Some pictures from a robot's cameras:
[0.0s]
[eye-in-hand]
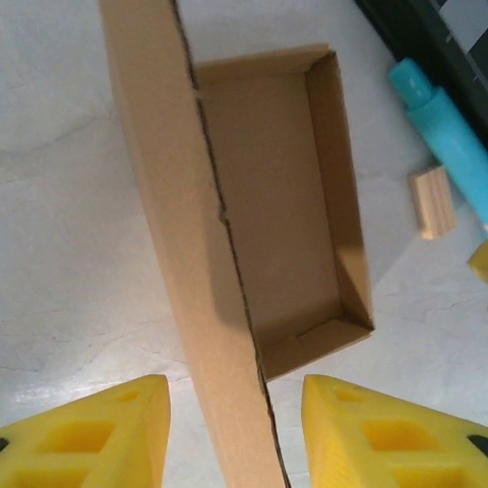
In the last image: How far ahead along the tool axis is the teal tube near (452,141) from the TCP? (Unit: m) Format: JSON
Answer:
{"value_m": 0.260}
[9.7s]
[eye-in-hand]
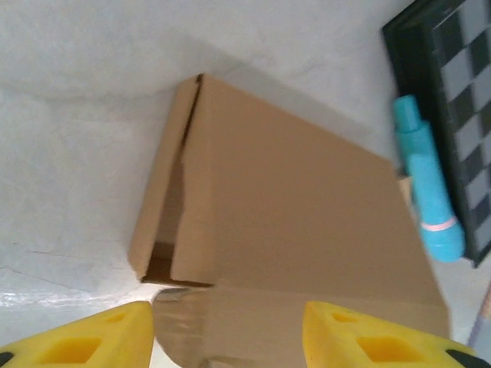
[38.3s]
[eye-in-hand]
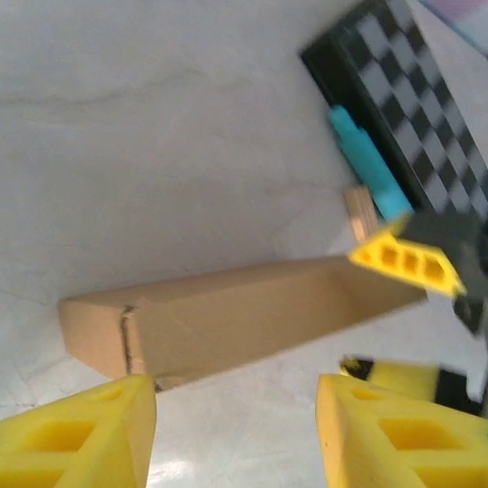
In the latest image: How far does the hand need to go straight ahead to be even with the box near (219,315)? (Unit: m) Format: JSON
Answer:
{"value_m": 0.087}
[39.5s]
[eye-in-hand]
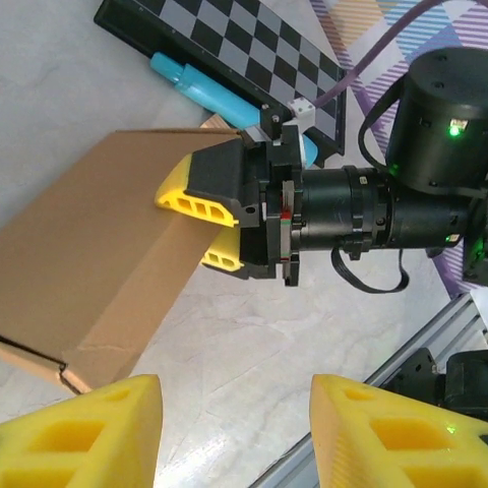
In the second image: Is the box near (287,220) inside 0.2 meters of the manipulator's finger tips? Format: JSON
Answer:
{"value": true}
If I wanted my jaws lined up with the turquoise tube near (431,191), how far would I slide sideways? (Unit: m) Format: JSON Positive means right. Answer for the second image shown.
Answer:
{"right_m": 0.243}
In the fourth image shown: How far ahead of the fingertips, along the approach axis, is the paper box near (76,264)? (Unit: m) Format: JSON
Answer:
{"value_m": 0.150}
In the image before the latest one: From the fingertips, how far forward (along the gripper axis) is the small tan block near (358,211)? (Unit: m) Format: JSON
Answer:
{"value_m": 0.355}
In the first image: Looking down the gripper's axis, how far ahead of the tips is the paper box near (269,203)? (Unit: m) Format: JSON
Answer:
{"value_m": 0.226}
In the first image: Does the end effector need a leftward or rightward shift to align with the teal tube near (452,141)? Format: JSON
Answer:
{"value": "right"}
